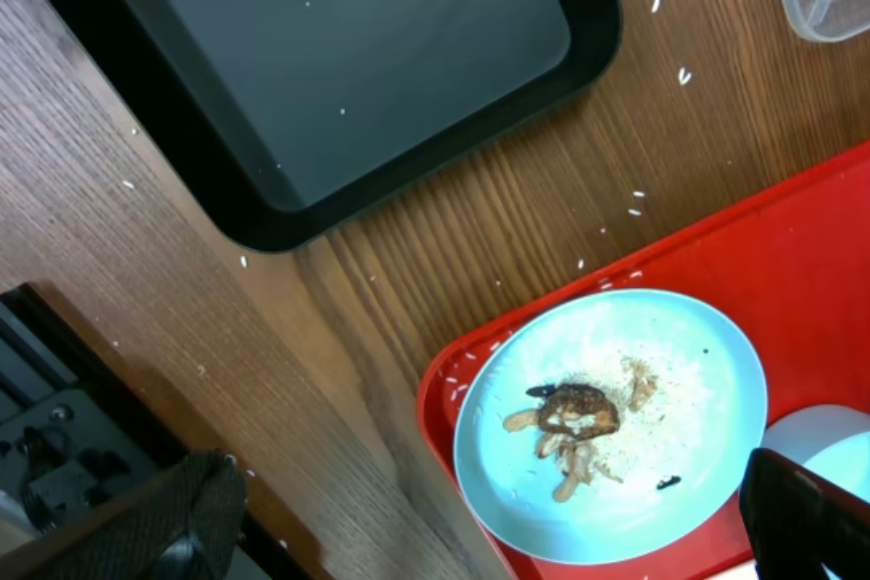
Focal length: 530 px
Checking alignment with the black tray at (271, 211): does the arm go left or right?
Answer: Easy: left.
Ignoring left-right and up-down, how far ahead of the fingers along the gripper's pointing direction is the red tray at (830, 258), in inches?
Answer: Something like 8.3 in.
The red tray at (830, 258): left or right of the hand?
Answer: The red tray at (830, 258)? right.
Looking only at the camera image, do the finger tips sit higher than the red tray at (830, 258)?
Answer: No.
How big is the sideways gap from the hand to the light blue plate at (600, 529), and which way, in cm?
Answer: I'd say 6.9 cm to the right.
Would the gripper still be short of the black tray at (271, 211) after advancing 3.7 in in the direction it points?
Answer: Yes.
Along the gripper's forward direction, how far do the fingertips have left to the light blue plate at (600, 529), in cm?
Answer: 16.3 cm in the pointing direction.
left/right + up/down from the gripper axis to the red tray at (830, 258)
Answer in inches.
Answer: Move 7.7 in to the right and 1.7 in down.
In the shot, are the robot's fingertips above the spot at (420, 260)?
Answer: No.
